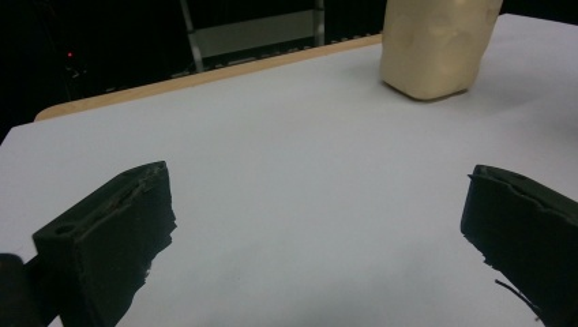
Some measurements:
Order the container at (435, 48) and the spot at pixel (248, 214) by distance to the camera: which is closest? Answer in a sentence.
Out of the container at (435, 48) and the spot at pixel (248, 214), closest to the camera is the spot at pixel (248, 214).
Given 10 centimeters, is the spot at pixel (419, 32) nearer the camera than that?
no
closer to camera: the spot at pixel (300, 312) or the spot at pixel (490, 209)? Answer in a sentence.
In this photo, of the spot at pixel (300, 312) and the spot at pixel (490, 209), the one closer to the camera is the spot at pixel (490, 209).
How far from the camera would you say the spot at pixel (436, 190) is? Measure in centimeters. Answer in a sentence.
The depth of the spot at pixel (436, 190) is 20.7 centimeters.
what is distance between the container at (435, 48) and the spot at pixel (248, 214)
Measure in centimeters. Answer in a sentence.
The container at (435, 48) and the spot at pixel (248, 214) sit about 22.4 centimeters from each other.
hey which is further back, the spot at pixel (511, 142) or the spot at pixel (545, 266)
Answer in a sentence.
Looking at the spot at pixel (511, 142) and the spot at pixel (545, 266), the one further back is the spot at pixel (511, 142).
